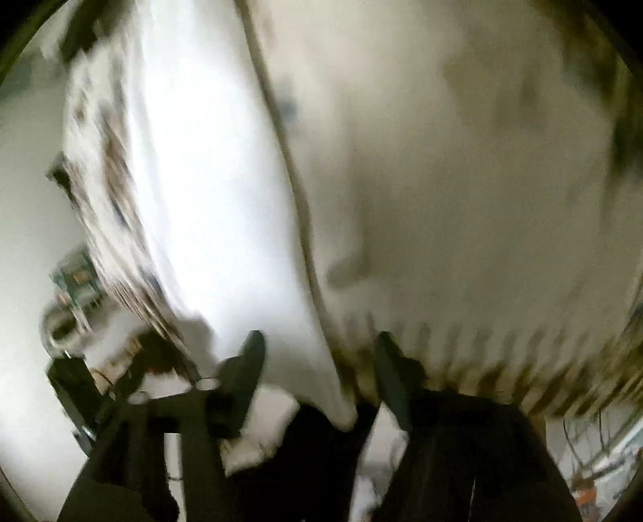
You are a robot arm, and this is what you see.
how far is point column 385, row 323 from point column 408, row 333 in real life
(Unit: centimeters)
Approximately 2.0 centimeters
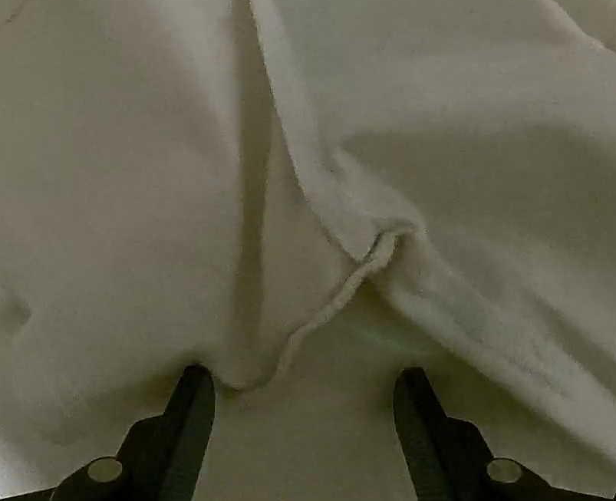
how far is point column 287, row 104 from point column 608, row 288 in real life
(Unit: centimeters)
Approximately 9.9 centimeters
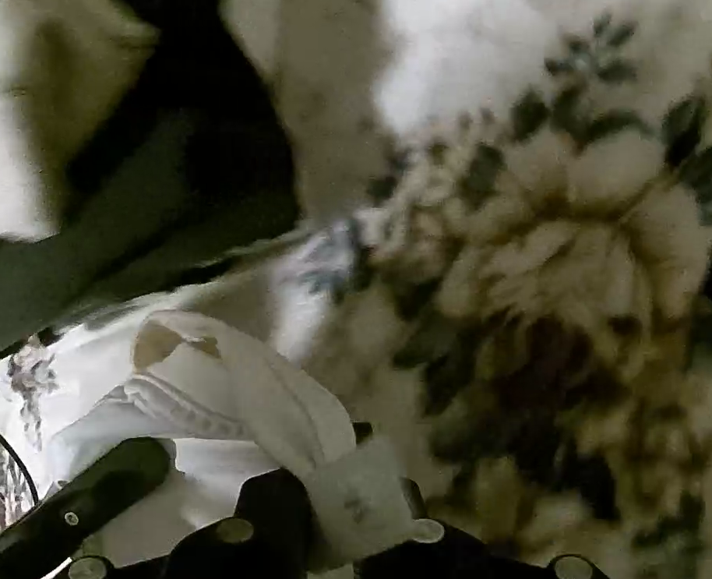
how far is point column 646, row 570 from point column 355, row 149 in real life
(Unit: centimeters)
Approximately 21.0 centimeters
